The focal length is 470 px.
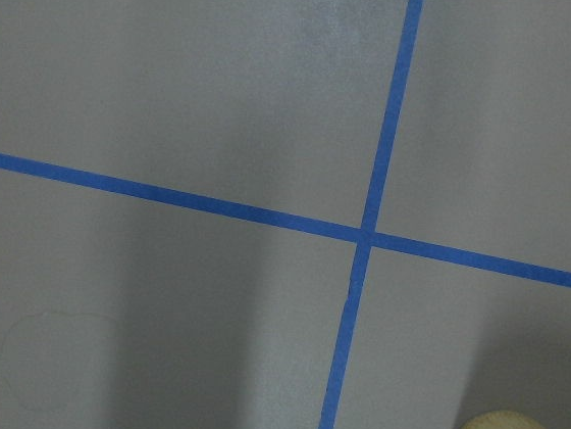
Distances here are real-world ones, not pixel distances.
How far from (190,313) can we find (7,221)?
140 millimetres

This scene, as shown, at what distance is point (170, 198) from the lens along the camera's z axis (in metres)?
0.323

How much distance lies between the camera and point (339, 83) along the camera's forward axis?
32.0 cm

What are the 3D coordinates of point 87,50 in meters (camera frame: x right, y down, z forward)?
(-0.136, -0.112, 0.325)

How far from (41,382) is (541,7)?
0.427 m

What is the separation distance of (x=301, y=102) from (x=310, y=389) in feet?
0.640

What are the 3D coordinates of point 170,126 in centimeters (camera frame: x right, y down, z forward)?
(-7.8, -6.0, 32.4)

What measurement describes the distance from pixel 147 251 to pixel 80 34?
156 millimetres

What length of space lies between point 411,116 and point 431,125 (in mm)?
15

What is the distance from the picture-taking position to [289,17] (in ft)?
1.054

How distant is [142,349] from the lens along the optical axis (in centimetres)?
32.4

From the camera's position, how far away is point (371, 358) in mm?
319

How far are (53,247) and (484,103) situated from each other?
0.310 meters

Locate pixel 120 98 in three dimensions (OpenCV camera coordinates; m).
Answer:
(-0.112, -0.079, 0.325)

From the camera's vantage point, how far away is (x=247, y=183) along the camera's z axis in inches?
12.68

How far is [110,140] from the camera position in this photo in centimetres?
32.5

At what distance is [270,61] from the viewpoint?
322 millimetres

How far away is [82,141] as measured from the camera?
0.325m
